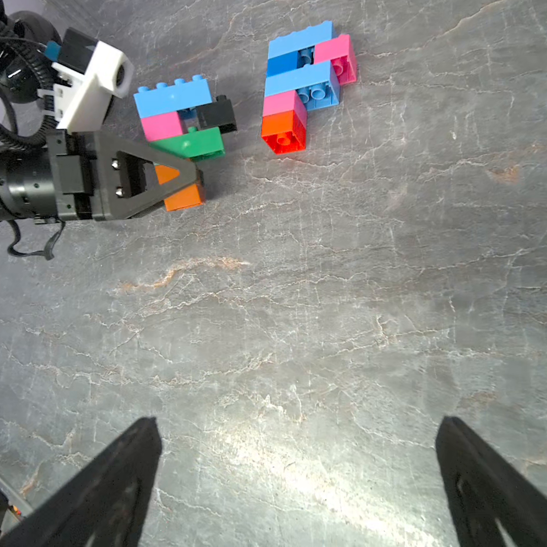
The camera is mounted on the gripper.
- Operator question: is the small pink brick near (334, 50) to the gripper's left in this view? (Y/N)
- N.
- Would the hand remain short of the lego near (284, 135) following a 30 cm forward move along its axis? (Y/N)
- N.
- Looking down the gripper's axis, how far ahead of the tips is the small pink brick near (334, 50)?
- 24.8 cm.
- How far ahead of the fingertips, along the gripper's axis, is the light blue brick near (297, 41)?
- 27.2 cm.
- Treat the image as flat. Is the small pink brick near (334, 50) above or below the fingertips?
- Above.
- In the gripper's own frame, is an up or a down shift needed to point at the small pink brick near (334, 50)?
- Up.
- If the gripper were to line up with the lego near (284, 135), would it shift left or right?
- Left.
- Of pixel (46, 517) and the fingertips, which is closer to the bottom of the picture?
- Pixel (46, 517).
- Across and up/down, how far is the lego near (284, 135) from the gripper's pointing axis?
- 1.2 cm to the left and 5.6 cm up.
